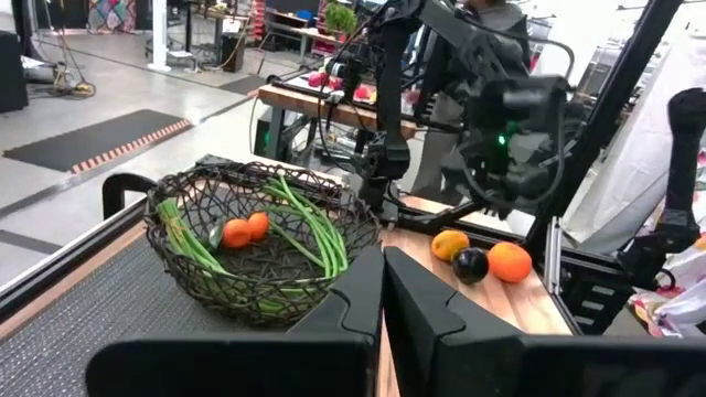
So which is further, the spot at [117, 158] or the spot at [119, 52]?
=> spot at [119, 52]
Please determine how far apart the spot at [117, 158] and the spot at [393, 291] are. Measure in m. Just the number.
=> 2.97
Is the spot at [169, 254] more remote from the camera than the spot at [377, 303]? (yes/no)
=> Yes.
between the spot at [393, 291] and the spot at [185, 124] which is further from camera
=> spot at [185, 124]
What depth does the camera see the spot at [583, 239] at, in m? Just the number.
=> 2.98
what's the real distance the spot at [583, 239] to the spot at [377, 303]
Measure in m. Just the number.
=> 3.50
